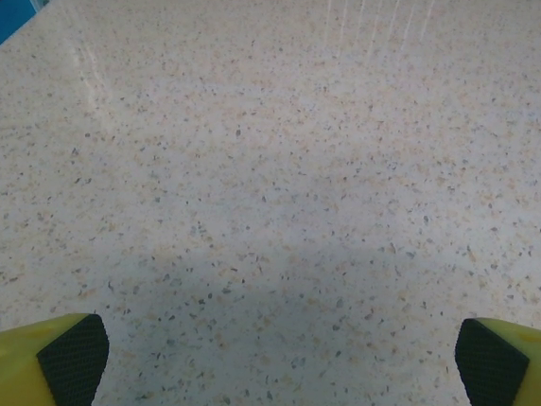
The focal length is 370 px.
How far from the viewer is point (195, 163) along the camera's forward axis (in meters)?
0.23

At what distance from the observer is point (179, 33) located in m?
0.33

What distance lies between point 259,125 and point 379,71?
0.12m

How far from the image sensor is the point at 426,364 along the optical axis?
15.6cm

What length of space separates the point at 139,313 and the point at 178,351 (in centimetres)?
2.7

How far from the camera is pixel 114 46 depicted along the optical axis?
314 millimetres

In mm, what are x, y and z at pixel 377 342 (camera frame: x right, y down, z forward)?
(47, 61, 162)

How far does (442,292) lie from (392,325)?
0.03m

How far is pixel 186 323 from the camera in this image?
168 mm

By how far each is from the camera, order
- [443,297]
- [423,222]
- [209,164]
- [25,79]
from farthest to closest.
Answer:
[25,79], [209,164], [423,222], [443,297]

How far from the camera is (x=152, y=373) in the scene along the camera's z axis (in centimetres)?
15.5

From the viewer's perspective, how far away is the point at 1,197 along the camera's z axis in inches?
8.42

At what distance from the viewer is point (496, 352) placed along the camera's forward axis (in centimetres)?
7.6

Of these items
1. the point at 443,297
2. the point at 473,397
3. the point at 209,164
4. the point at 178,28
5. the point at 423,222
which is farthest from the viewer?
the point at 178,28

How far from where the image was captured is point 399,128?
248 millimetres

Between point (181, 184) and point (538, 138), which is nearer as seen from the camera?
point (181, 184)

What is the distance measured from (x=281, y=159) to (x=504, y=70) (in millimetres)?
207

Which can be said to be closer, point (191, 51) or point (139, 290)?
point (139, 290)

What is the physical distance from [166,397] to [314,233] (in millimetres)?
102

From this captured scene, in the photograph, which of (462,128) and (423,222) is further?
(462,128)

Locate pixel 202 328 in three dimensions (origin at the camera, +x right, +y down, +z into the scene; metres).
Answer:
(-0.030, 0.057, 0.167)

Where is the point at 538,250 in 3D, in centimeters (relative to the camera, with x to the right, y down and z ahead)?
(14.1, 2.5, 18.9)

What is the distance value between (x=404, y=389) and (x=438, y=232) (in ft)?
0.28
